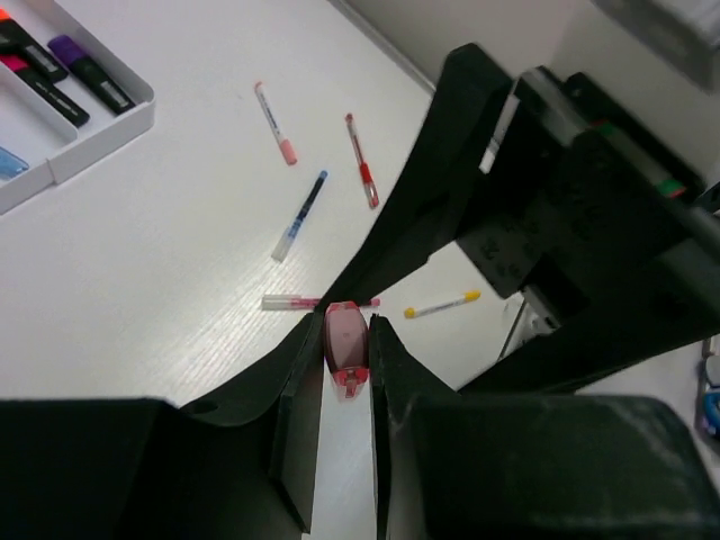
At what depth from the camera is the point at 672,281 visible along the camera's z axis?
10.6cm

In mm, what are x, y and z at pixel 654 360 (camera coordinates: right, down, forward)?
(478, 149, 720)

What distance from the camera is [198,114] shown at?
1.746 ft

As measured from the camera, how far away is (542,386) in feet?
0.454

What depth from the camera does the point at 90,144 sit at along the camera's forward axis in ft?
1.415

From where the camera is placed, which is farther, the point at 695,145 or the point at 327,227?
the point at 327,227

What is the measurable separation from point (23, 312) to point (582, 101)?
1.485 feet

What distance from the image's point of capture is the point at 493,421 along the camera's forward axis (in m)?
0.033

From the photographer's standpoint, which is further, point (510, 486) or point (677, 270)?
point (677, 270)

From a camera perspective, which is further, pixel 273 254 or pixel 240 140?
pixel 240 140

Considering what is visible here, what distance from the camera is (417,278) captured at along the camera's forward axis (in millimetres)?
580

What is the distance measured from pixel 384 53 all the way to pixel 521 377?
70.2cm

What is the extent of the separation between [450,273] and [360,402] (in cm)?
22.2

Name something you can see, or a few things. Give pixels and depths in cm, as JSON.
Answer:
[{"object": "purple highlighter", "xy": [96, 70], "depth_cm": 47.6}, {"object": "red pen", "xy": [361, 162], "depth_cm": 61.0}, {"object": "yellow-tipped pen", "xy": [442, 305], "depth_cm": 57.8}]

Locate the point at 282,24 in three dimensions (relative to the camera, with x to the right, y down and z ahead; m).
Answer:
(-0.120, -0.364, 0.648)

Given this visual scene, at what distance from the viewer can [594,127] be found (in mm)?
124

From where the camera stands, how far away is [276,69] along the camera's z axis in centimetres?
61.1
